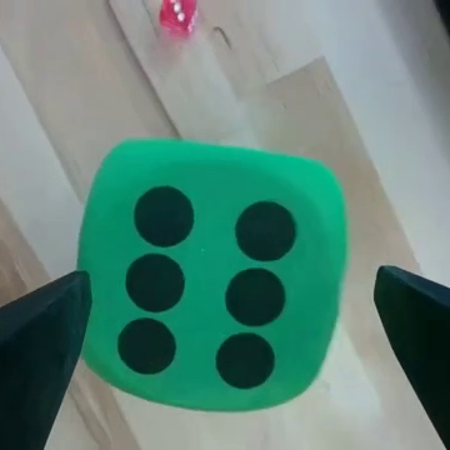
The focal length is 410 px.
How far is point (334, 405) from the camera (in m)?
0.200
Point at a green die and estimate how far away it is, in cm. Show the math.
Position in the image: (213, 250)
Opposite edges: (193, 408), (225, 147)
Apparent size = √((225 - 193)² + (408 - 147)²) = 263 px
Physical size ≈ 7.5 cm
Depth = focal length · physical size / apparent size = 410 · 7.5 / 263 = 11.7 cm
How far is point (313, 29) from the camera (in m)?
0.182
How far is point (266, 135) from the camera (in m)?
0.188
